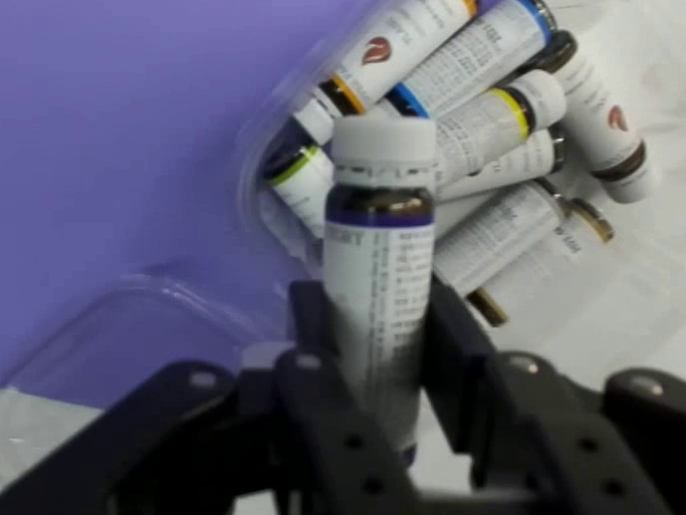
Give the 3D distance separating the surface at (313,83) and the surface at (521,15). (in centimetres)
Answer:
7.9 centimetres
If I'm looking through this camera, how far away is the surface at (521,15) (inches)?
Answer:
10.9 inches
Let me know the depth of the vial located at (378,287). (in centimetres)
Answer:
15.6 centimetres
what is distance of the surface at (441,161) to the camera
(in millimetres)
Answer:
269 millimetres
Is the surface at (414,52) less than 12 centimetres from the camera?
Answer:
no
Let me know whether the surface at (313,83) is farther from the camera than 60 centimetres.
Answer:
no
